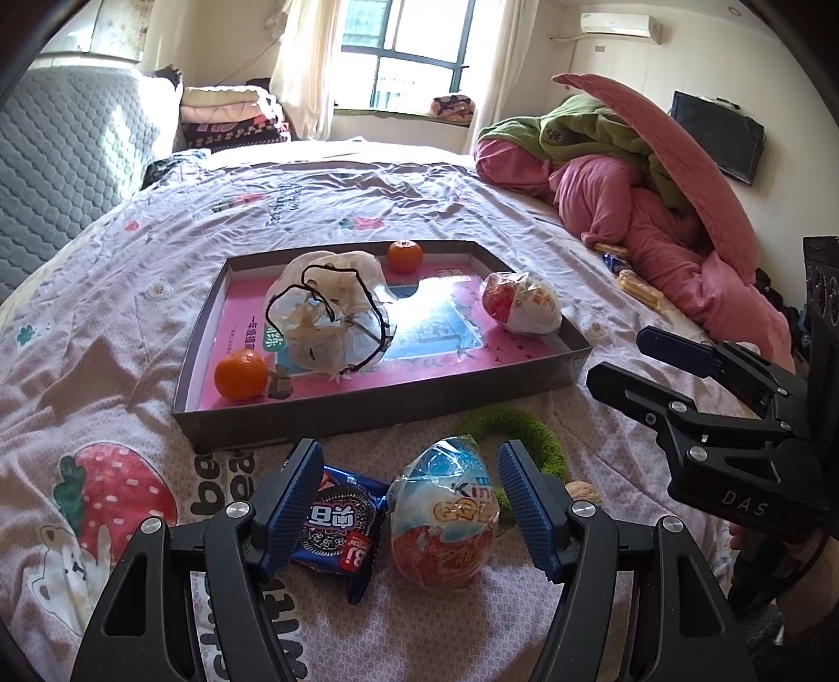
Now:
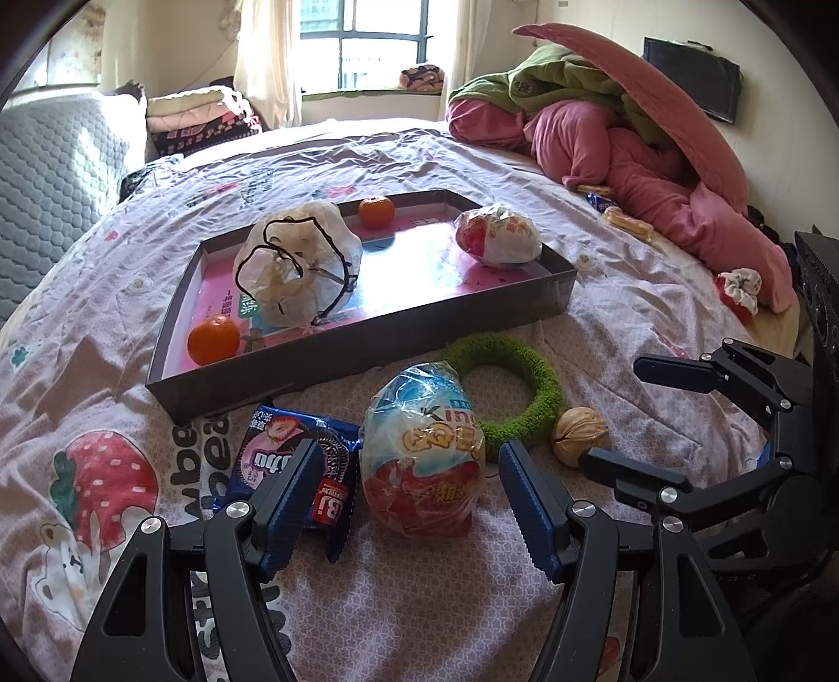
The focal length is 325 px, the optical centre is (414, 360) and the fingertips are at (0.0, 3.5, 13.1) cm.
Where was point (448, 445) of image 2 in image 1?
[472, 518]
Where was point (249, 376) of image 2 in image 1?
[279, 421]
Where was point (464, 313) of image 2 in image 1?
[486, 383]
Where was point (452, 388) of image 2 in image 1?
[477, 465]
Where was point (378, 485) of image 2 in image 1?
[406, 545]
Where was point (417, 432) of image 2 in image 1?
[448, 505]
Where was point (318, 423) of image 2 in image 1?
[348, 480]
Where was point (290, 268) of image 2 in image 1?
[322, 312]
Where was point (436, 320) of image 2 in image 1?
[460, 387]
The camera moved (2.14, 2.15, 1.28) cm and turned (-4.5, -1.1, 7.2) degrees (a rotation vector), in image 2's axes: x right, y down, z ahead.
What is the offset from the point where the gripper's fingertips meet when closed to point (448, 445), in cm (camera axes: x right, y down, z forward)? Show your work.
Same point in image 1: (472, 518)
Lens distortion: too large to triangulate
Depth ≈ 11.3 cm
Right of the camera = (x − centre x) × depth / focal length = (448 − 414) × 11.3 / 325 = 1.2 cm
Down from the camera = (y − centre y) × depth / focal length = (445 − 360) × 11.3 / 325 = 3.0 cm
From the fingertips = (right, down, depth) − fingertips = (1.2, 3.0, 11.3) − (0.0, 3.5, 13.1) = (1.2, -0.5, -1.8) cm
Between the fingers? yes
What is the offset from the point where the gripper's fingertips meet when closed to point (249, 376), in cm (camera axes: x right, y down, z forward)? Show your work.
Same point in image 1: (279, 421)
Lens distortion: too large to triangulate
Depth ≈ 16.2 cm
Right of the camera ≈ -9.1 cm
Down from the camera ≈ 0.9 cm
From the fingertips = (right, down, depth) − fingertips = (-9.1, 0.9, 16.2) − (0.0, 3.5, 13.1) = (-9.1, -2.6, 3.1) cm
Between the fingers? no
